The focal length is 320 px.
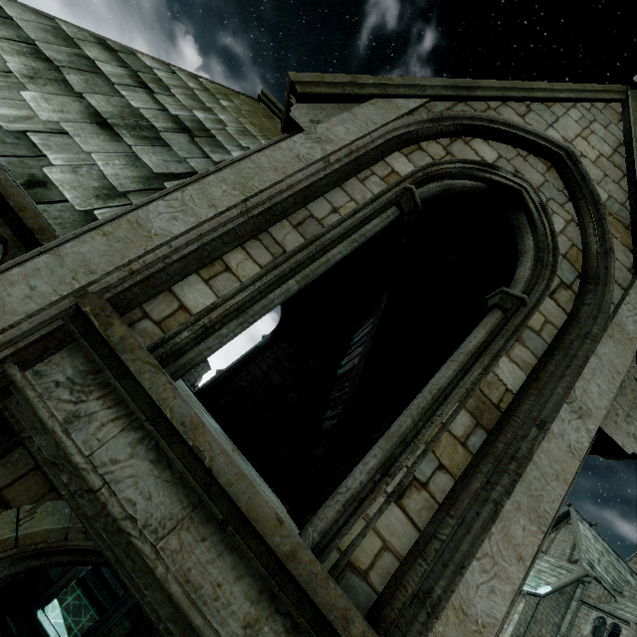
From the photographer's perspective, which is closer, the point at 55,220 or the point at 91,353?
the point at 91,353

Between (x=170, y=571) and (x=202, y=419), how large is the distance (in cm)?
92

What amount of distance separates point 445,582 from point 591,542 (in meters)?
41.6

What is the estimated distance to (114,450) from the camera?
2.17 metres

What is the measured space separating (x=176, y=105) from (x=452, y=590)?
8130mm

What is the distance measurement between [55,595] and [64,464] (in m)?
8.99

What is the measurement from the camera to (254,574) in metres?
2.10

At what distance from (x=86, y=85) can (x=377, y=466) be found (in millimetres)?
7003

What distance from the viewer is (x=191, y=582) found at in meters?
2.01

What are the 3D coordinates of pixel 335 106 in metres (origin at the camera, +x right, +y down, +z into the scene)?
(0.20, -2.48, 3.74)

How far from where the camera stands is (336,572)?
221 centimetres

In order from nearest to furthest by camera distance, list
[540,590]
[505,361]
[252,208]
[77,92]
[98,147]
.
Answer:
[252,208] < [505,361] < [98,147] < [77,92] < [540,590]

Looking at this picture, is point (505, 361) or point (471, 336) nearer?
point (505, 361)

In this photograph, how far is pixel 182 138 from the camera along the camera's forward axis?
5.66 m

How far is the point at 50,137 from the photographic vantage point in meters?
4.12

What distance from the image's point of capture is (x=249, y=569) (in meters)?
2.10

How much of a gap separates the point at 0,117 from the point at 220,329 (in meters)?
4.11

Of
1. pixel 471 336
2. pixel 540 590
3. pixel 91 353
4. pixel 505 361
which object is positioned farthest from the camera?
pixel 540 590

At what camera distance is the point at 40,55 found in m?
4.98

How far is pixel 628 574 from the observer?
98.5 feet

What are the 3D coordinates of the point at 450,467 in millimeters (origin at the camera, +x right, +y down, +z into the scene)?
(1110, 1252, 2680)

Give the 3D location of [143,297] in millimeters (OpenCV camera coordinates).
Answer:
(-1405, -172, 2562)

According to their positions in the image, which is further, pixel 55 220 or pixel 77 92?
pixel 77 92
